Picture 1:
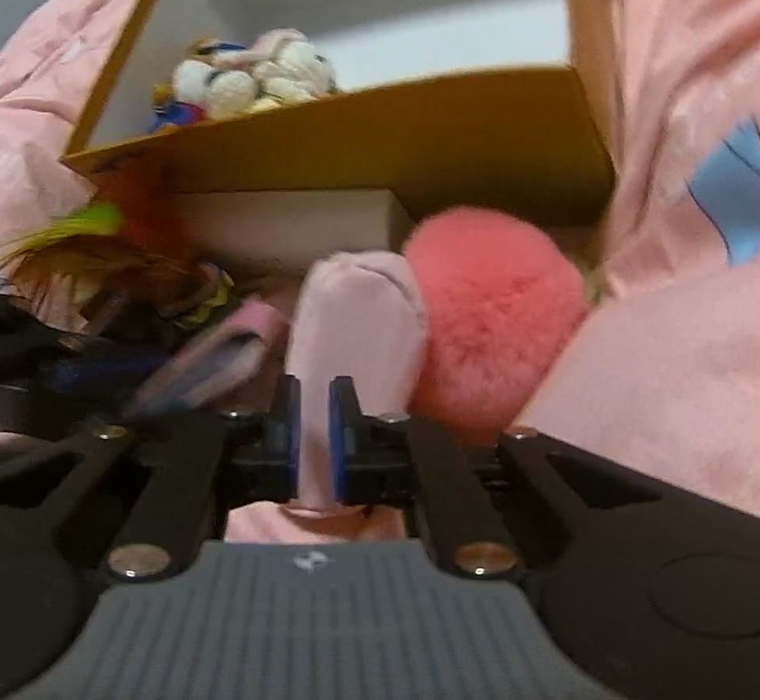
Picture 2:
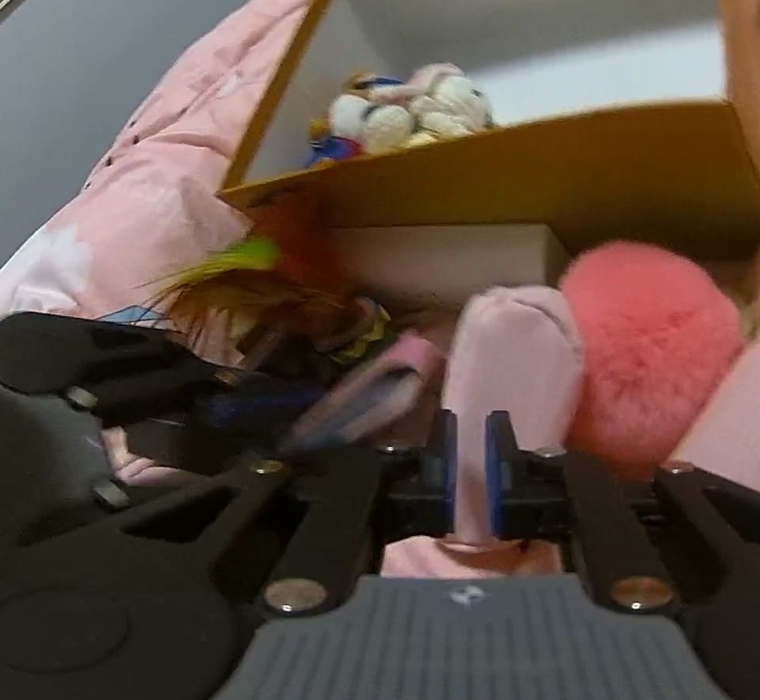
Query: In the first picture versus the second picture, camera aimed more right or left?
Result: right
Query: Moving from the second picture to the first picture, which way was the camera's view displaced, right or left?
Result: right
